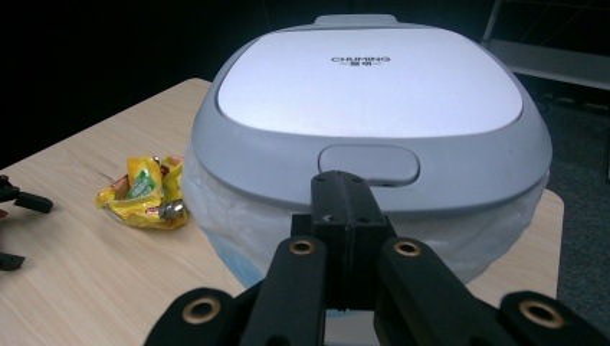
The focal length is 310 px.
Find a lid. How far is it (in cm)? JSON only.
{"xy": [381, 82], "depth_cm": 17.3}
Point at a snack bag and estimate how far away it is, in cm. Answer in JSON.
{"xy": [140, 199], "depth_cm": 37.9}
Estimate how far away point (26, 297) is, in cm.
35.7
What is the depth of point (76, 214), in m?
0.449
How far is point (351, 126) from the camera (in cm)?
14.0
